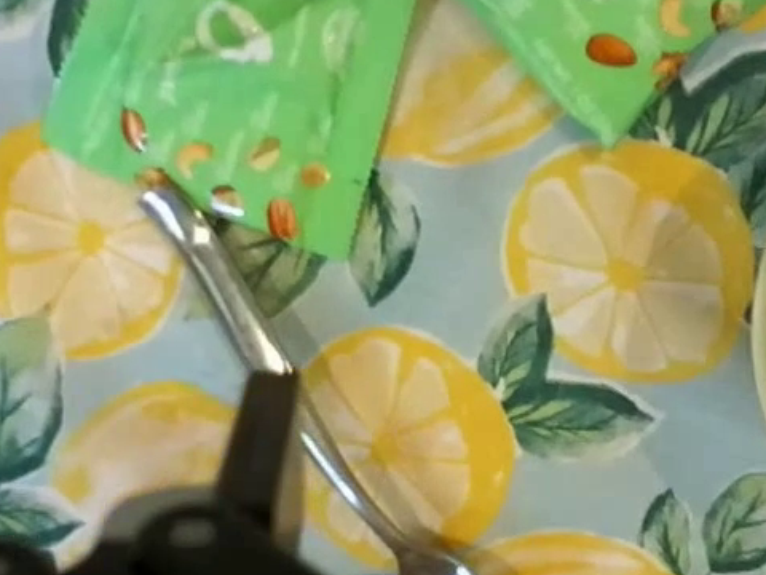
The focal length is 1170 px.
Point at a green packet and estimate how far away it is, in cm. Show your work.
Pixel: (230, 66)
Edges: (80, 25), (382, 128)
Apparent size = sqrt((382 - 80)^2 + (128 - 25)^2) = 319 px
True size: about 9.6 cm
Depth = focal length * true size / apparent size = 1170 * 9.6 / 319 = 35.2 cm
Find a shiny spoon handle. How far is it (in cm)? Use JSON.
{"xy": [166, 205], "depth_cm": 37.0}
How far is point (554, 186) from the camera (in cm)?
36.1
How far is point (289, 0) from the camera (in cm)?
34.9
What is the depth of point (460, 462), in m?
0.379
